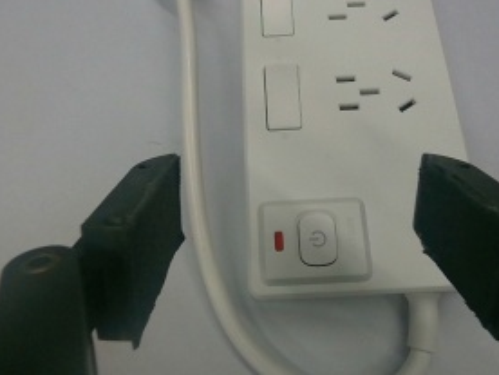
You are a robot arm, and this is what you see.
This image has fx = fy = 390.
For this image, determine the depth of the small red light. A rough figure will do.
about 14 cm

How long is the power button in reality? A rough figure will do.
about 2 cm

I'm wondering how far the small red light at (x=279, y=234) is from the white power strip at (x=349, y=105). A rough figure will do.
about 6 cm

